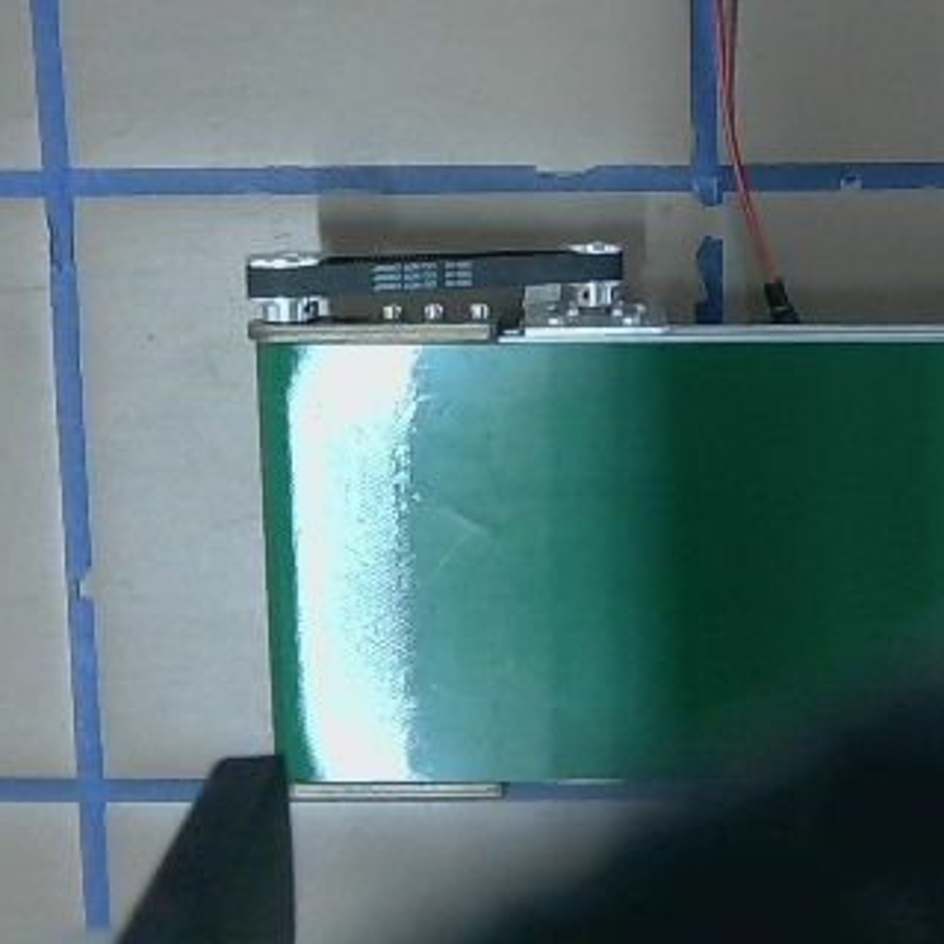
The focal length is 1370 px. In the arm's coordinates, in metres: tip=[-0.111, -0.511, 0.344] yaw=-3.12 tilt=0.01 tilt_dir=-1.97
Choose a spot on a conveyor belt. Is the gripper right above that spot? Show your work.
Conveyor belt: pixel (612, 553)
Spot straight below the gripper: (630, 378)
Error right in the picture ~ -0.007 m
Error up in the picture ~ -0.058 m
Picture right, in the arm's axes = (cos(yaw), sin(yaw)) = (cos(-3.12), sin(-3.12)) = (-1.000, -0.022)
Picture up, in the arm's axes = (-sin(yaw), cos(yaw)) = (0.022, -1.000)
Move = error right * picture right + error up * picture up = -0.007 * (-1.000, -0.022) + (-0.058) * (0.022, -1.000) = (0.006, 0.058) m
Goal = tip + move = (-0.111, -0.511) + (0.006, 0.058) = (-0.105, -0.453) m
Distance to move = sqrt(0.006**2 + 0.058**2) = 0.058 m
Lined up (within 0.02 m)? 0.058 >= 0.02, so no
